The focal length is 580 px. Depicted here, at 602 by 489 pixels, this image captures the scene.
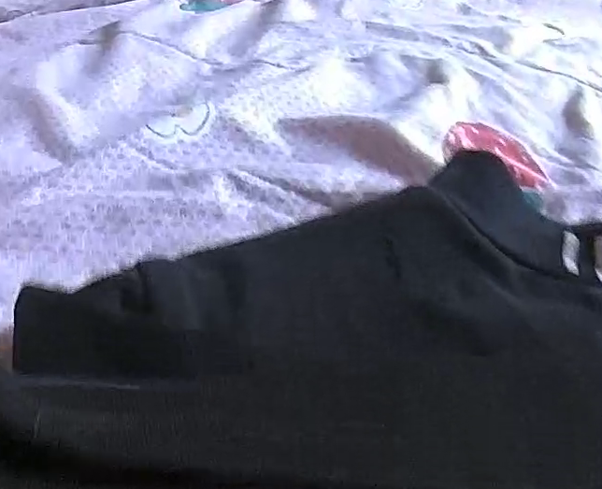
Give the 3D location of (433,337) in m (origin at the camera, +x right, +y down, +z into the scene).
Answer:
(0.037, 0.025, 0.156)

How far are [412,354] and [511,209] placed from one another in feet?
0.248

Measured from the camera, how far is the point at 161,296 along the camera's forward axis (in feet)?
0.497

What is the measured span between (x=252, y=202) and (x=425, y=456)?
0.122 meters

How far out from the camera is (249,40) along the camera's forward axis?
338 mm

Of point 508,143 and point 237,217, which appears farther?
point 508,143

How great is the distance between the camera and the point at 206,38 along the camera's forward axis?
33.5cm

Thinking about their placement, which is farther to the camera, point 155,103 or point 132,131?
point 155,103

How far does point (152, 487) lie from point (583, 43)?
0.467 metres

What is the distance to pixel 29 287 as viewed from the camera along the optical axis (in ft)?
0.477

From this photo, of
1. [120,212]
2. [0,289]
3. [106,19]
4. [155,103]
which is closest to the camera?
[0,289]

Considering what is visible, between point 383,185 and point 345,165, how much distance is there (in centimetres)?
1.9

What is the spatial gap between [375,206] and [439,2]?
0.319 m

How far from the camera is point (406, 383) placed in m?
0.130

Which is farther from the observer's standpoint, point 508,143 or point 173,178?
point 508,143

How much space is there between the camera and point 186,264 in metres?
0.166

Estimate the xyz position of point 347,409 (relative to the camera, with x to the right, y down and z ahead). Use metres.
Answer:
(0.010, 0.035, 0.120)

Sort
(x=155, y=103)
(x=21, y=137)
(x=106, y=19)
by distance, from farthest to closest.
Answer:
(x=106, y=19) → (x=155, y=103) → (x=21, y=137)

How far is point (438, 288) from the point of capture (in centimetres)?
17.0

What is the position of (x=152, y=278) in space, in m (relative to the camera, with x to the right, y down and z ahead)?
(-0.041, 0.009, 0.156)

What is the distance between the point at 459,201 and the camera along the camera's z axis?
0.191 metres

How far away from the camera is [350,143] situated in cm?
24.7

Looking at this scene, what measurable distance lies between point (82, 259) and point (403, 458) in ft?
0.411
